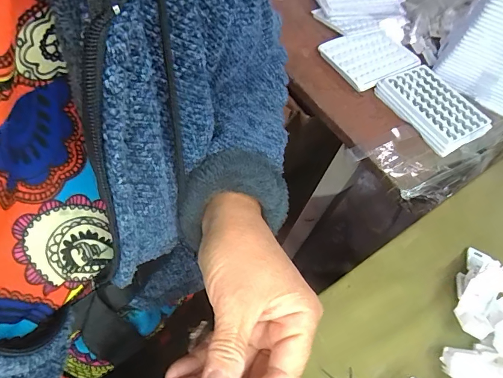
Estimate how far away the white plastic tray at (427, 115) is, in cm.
48.0
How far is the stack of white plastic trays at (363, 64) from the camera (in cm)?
52.6
